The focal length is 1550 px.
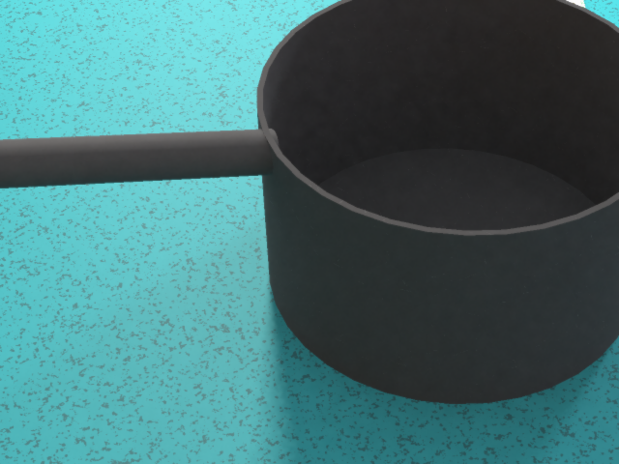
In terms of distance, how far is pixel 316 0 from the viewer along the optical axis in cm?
101.0

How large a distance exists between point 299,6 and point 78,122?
0.580 ft

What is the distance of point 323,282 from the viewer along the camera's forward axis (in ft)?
2.407

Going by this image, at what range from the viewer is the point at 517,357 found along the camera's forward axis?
734mm

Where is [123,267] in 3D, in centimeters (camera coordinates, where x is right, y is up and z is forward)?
(-10.0, -1.9, 82.7)

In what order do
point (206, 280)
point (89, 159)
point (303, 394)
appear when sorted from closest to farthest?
point (89, 159) < point (303, 394) < point (206, 280)

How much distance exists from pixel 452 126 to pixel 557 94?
69 millimetres

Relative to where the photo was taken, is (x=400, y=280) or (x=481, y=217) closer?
(x=400, y=280)

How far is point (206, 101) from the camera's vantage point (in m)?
0.933

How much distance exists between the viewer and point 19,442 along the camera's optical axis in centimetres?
73.9

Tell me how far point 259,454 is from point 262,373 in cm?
5.2

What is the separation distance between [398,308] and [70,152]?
166 mm

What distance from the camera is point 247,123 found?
0.917 metres

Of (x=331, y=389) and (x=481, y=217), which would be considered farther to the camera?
(x=481, y=217)

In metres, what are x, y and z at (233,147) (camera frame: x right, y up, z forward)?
(-0.035, 0.039, 0.718)

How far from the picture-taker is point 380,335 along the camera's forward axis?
73.3 cm

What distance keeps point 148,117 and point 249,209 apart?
104mm

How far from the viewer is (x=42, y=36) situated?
984 mm

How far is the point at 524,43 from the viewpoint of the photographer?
83.2cm

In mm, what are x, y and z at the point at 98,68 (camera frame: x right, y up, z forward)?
(-131, 102, 958)

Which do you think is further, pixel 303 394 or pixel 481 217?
pixel 481 217

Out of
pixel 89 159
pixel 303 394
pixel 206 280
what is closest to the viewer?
pixel 89 159
